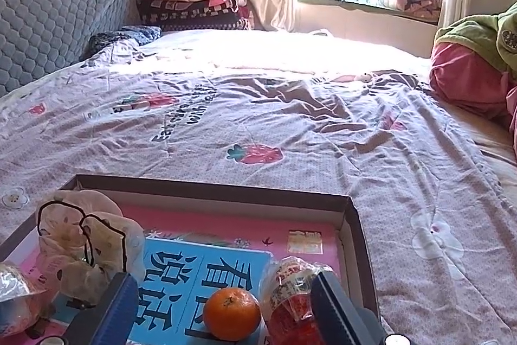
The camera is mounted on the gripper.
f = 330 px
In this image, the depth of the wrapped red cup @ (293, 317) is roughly 17.5 cm.
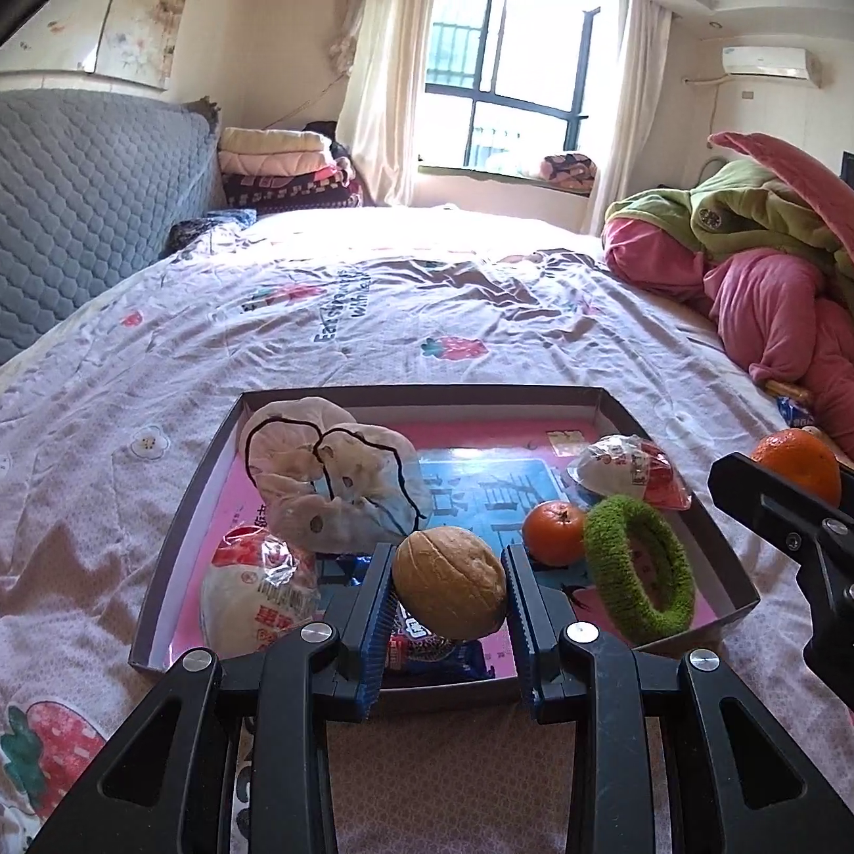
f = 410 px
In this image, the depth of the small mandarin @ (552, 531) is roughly 20.3 cm.
